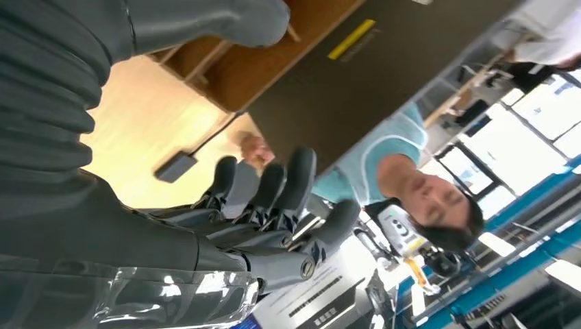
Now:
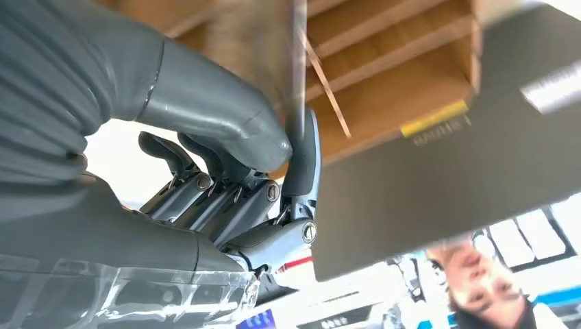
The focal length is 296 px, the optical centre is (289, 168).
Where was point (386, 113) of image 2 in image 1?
[313, 19]
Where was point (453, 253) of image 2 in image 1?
[403, 183]
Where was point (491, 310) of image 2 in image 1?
[446, 218]
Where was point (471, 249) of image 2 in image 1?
[417, 174]
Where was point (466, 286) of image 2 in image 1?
[420, 206]
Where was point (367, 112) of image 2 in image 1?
[298, 23]
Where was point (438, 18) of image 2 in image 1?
out of view
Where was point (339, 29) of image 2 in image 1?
out of view
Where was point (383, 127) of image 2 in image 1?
[314, 30]
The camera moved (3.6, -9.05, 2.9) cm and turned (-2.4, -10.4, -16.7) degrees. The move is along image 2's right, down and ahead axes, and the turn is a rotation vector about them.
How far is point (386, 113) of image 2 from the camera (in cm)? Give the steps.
In image 1: (313, 19)
Lens distortion: small
Without the rotation = (313, 19) rotated by (2.4, 10.4, 16.7) degrees = (416, 18)
Parallax in y = 18 - 113 = -95 px
Pixels from centre = 18 - 168 = -150 px
Depth = (focal length * move down - pixels from centre * move ahead) / parallax = (296 * (-9.05) - (-150) * 2.9) / (-95) = (-2678.8 - (-435)) / (-95) = -2243.8 / (-95) = 23.6 cm
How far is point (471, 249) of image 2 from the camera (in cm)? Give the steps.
In image 1: (417, 174)
Lens distortion: small
Without the rotation = (417, 174) rotated by (2.4, 10.4, 16.7) degrees = (479, 210)
Parallax in y = 210 - 249 = -39 px
Pixels from centre = 210 - 168 = 42 px
Depth = (focal length * move down - pixels from centre * move ahead) / parallax = (296 * (-9.05) - 42 * 2.9) / (-39) = (-2678.8 - 121.8) / (-39) = -2800.6 / (-39) = 71.8 cm
